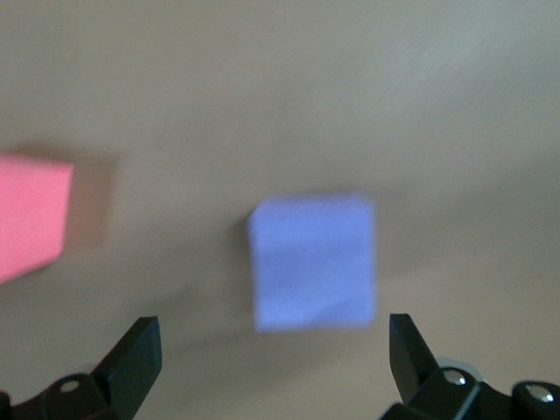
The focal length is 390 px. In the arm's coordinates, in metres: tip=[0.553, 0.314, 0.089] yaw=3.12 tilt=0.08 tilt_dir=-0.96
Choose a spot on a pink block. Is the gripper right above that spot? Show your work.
Pink block: pixel (22, 193)
Going straight down, the gripper lands at: (282, 293)
Gap right in the image ≈ -0.146 m
Gap up in the image ≈ 0.051 m
Image right, in the arm's axes = (cos(yaw), sin(yaw)) = (cos(3.12), sin(3.12)) = (-1.000, 0.022)
Image up, in the arm's axes = (-sin(yaw), cos(yaw)) = (-0.022, -1.000)
Move = gap right * image right + gap up * image up = -0.146 * (-1.000, 0.022) + 0.051 * (-0.022, -1.000) = (0.145, -0.054) m
New position = tip + move = (0.553, 0.314) + (0.145, -0.054) = (0.698, 0.260) m
Length of the move = sqrt(0.145^2 + (-0.054)^2) = 0.155 m
Lined up (within 0.02 m)? 0.155 >= 0.02, so no
